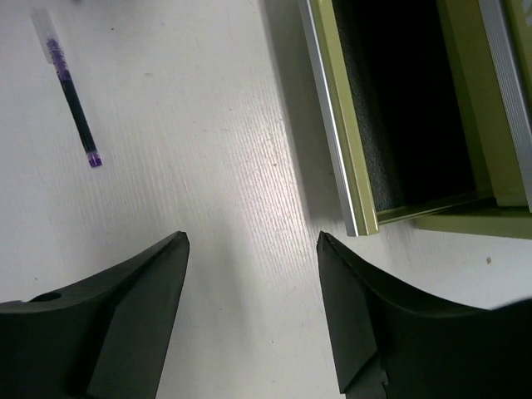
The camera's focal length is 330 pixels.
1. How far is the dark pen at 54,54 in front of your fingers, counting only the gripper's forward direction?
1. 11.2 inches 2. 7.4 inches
2
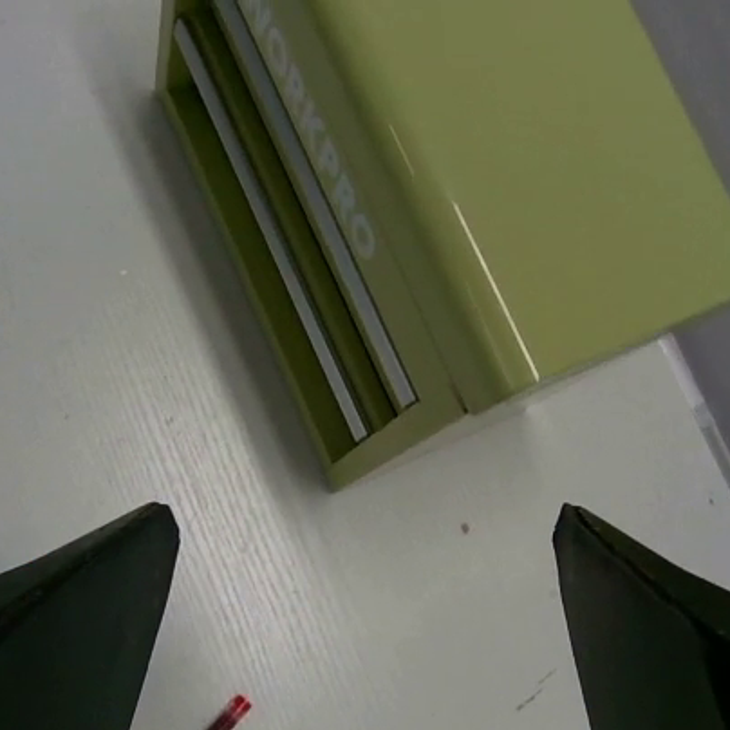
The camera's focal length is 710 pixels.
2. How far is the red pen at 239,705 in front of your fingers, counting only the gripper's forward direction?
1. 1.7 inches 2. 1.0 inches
1
